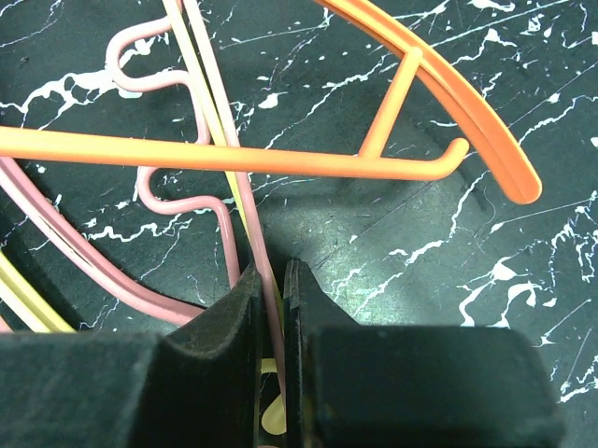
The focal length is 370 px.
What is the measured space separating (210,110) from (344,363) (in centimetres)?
12.7

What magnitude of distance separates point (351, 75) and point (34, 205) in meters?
0.145

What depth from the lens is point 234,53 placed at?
162 mm

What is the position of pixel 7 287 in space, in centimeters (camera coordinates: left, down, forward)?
(11.7, 2.4, 14.5)

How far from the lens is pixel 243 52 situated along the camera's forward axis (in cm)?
16.2

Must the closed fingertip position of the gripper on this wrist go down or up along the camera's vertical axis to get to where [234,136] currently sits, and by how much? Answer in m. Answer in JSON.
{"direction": "up", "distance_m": 0.051}

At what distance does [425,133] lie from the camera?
161mm

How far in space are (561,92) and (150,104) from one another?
0.183 meters

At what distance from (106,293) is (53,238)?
31 mm

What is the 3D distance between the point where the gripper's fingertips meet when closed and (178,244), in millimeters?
44

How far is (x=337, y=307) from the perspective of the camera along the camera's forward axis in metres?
0.094

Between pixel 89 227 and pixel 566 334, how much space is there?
20.8 centimetres

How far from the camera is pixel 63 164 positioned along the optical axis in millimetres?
155

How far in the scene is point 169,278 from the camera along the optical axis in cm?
15.2

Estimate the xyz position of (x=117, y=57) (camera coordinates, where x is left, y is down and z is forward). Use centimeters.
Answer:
(7.9, -7.4, 15.8)

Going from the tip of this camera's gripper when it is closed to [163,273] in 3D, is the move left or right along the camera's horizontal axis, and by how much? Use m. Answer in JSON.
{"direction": "left", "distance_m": 0.048}

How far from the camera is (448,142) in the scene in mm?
161

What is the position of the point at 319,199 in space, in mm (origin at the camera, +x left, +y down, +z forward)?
(-8, -12, 157)

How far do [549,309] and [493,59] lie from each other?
114mm

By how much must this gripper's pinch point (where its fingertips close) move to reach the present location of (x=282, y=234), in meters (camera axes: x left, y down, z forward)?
(-0.001, -0.014, 0.006)

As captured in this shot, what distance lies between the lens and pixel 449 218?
0.158 meters

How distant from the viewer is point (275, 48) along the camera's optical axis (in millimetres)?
162
